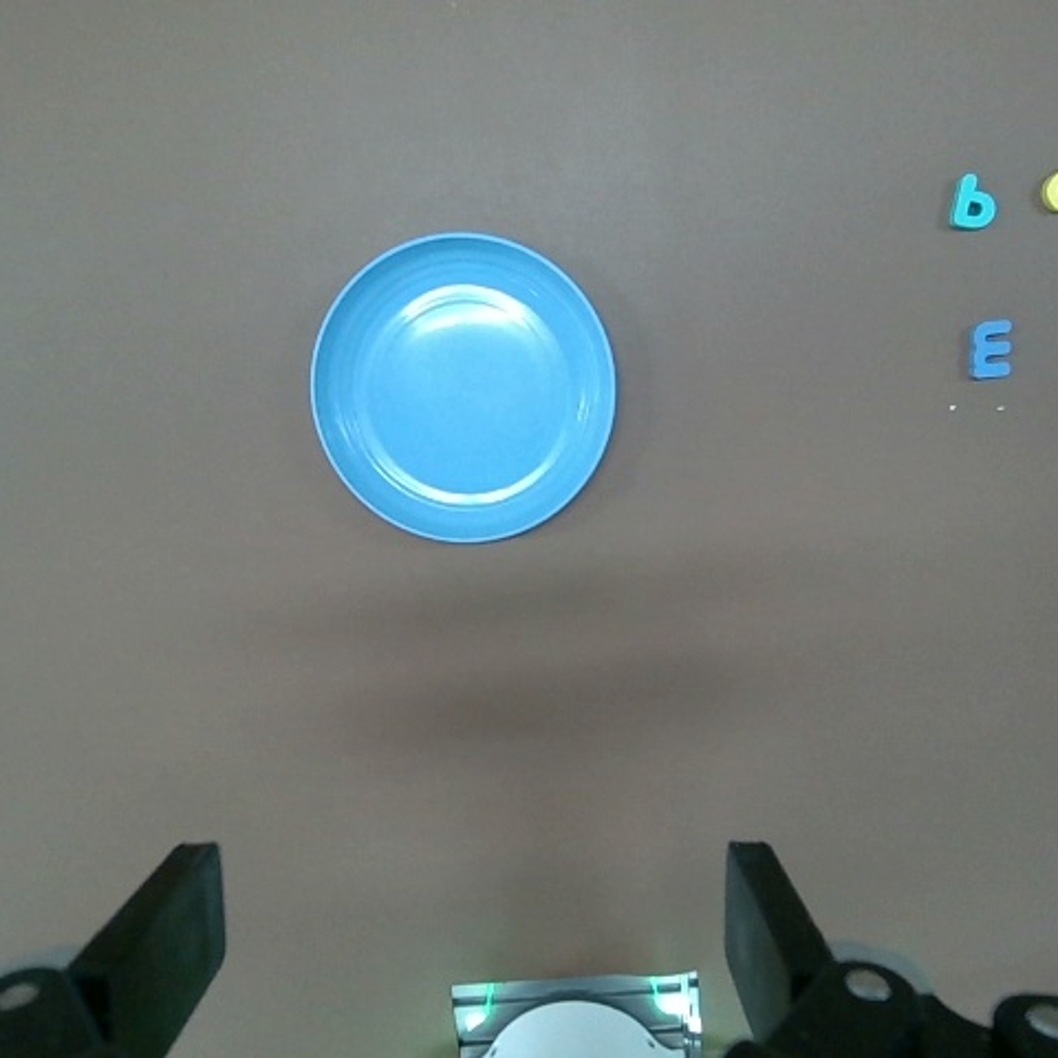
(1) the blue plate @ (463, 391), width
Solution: Somewhere near 20.0 cm.
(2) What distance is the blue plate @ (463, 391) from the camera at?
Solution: Maybe 56.9 cm.
